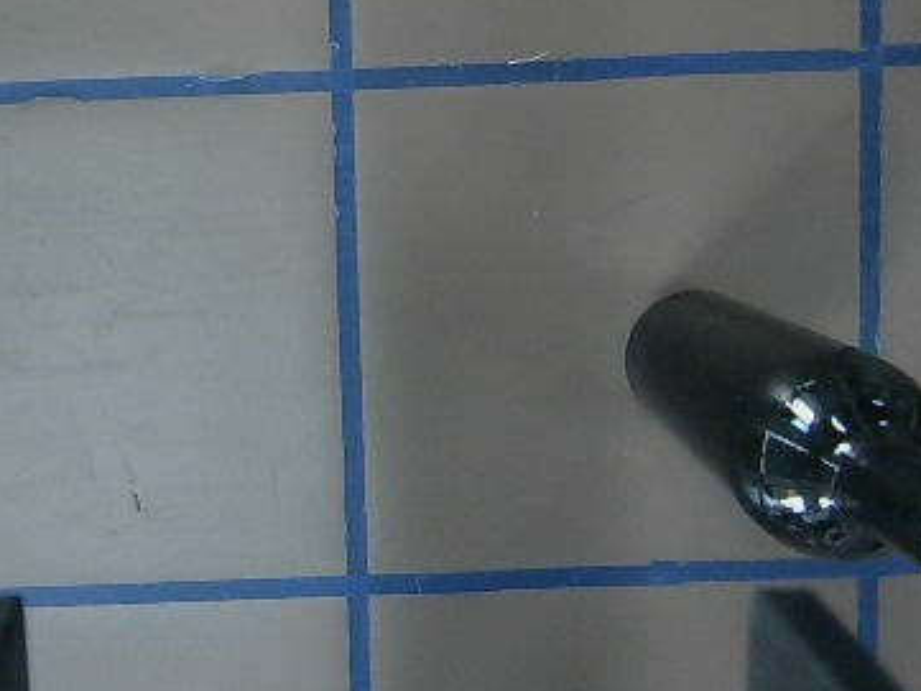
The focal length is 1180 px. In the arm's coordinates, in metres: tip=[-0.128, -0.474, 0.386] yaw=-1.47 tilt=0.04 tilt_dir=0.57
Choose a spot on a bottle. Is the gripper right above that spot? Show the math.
Bottle: pixel (822, 434)
Going straight down, the gripper lands at: (331, 262)
Error right in the picture ≈ 0.153 m
Error up in the picture ≈ -0.036 m
Picture right, in the arm's axes = (cos(yaw), sin(yaw)) = (cos(-1.47), sin(-1.47)) = (0.101, -0.995)
Picture up, in the arm's axes = (-sin(yaw), cos(yaw)) = (0.995, 0.101)
Move = error right · picture right + error up · picture up = 0.153 · (0.101, -0.995) + (-0.036) · (0.995, 0.101) = (-0.020, -0.156) m
Target = tip + move = (-0.128, -0.474) + (-0.020, -0.156) = (-0.148, -0.630) m
Distance to move = √((-0.020)² + (-0.156)²) = 0.157 m
Lined up (within 0.02 m)? 0.157 ≥ 0.02, so no
